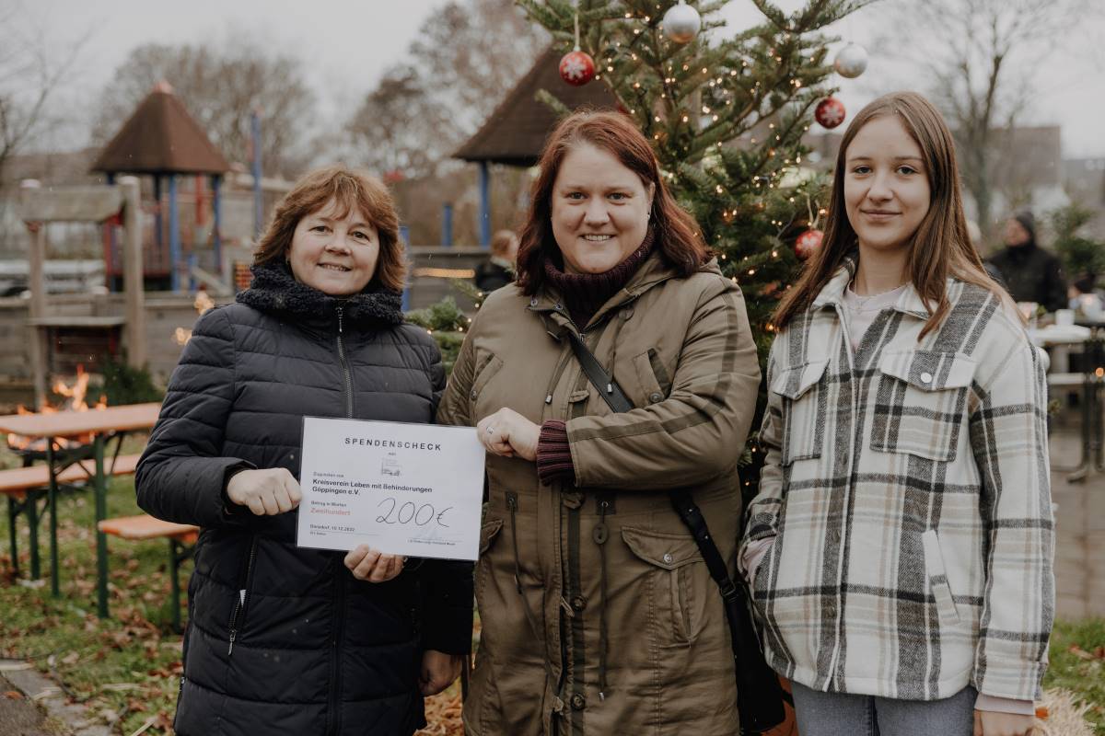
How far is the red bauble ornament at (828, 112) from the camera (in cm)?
419.9
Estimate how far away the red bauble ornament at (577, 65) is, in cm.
404.3
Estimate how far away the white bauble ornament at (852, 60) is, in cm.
411.7
